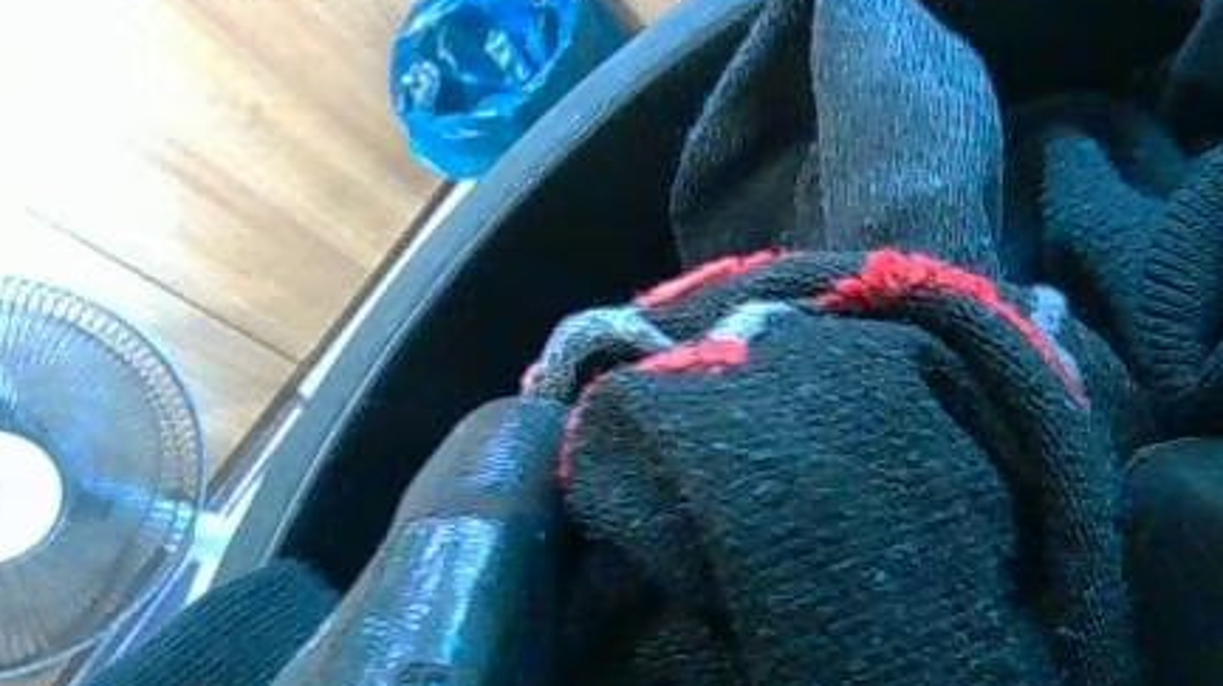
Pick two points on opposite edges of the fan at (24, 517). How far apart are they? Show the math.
Actual size ~ 31.7 cm
Endpoints: (24, 280), (24, 670)
Size in the image = 670 - 280 = 390 px
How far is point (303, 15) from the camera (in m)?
1.075
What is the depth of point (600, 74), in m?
0.186
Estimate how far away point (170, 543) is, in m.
0.960
